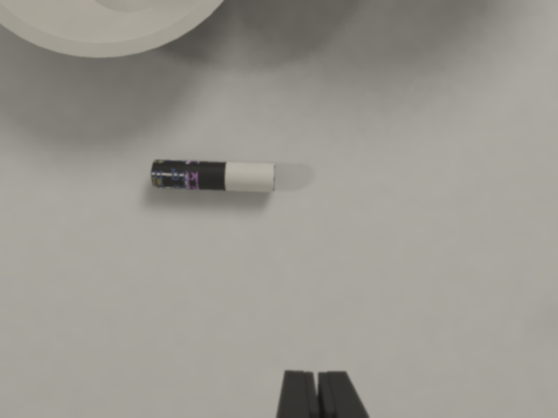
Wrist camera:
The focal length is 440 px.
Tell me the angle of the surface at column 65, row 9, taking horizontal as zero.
42 deg
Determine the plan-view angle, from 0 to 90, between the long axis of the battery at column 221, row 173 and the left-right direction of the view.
2 deg
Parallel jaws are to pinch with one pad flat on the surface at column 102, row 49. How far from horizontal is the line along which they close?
90 deg
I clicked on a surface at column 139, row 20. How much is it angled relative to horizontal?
41 deg
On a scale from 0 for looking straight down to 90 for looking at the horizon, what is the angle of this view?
6 deg
